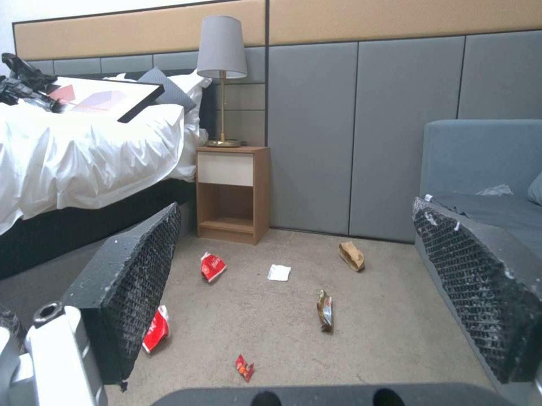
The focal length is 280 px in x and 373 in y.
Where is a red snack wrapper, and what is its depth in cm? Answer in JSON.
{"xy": [213, 265], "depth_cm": 115.4}
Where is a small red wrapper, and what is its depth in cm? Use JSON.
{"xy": [245, 370], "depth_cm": 68.0}
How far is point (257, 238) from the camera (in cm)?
146.7
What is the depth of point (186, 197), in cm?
148.8
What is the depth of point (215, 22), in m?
1.459
